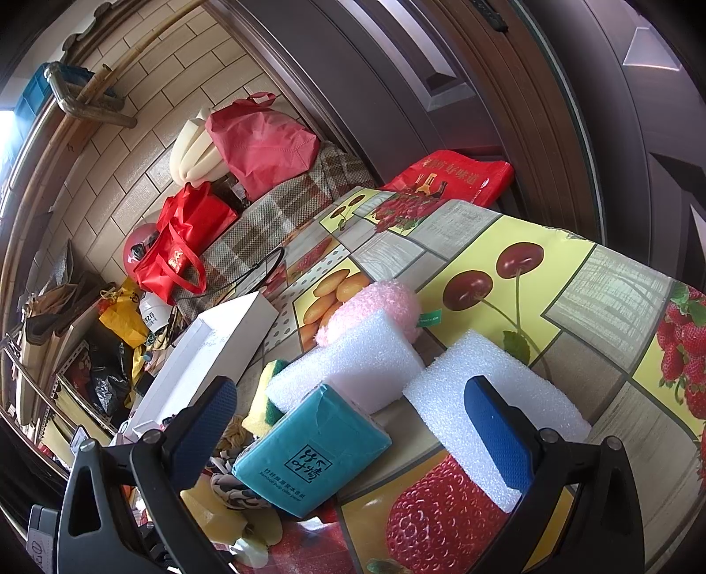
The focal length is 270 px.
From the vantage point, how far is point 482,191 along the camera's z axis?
0.482 m

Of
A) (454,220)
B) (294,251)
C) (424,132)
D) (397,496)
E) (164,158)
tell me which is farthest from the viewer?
(164,158)

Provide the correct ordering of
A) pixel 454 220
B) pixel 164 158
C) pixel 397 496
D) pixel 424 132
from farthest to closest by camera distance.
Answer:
pixel 164 158 > pixel 424 132 > pixel 454 220 > pixel 397 496

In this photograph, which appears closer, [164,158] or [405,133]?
[405,133]

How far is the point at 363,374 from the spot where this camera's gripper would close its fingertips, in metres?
0.018

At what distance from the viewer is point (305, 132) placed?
2.024ft

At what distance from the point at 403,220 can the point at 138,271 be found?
88.7 centimetres

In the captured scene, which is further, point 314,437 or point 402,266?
point 402,266

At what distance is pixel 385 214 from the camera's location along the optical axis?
387mm

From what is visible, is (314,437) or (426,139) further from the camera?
(426,139)

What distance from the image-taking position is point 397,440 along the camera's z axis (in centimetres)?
13.9

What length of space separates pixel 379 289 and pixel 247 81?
1.157 m

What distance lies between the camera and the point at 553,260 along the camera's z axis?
0.148 metres

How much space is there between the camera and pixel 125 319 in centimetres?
80.5

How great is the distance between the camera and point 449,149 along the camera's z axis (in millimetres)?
616

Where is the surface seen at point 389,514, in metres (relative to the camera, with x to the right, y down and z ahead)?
(0.020, 0.110, 0.106)

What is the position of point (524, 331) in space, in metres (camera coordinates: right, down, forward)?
(0.102, 0.019, 0.135)

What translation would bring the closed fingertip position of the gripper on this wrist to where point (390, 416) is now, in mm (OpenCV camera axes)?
(24, 36, 26)

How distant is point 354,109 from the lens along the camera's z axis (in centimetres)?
63.0

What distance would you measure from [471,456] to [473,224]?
20.8 centimetres

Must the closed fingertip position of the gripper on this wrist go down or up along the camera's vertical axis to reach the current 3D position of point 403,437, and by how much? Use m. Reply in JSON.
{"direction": "down", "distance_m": 0.043}

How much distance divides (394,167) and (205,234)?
1.951ft

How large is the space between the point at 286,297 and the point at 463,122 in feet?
1.790

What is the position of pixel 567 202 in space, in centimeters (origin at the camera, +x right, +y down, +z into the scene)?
(27.7, -12.3, 24.8)

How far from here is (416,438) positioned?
0.134 metres

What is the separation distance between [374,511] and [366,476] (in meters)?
0.024

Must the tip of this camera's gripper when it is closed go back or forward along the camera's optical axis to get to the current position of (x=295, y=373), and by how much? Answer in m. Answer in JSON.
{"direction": "forward", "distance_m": 0.030}
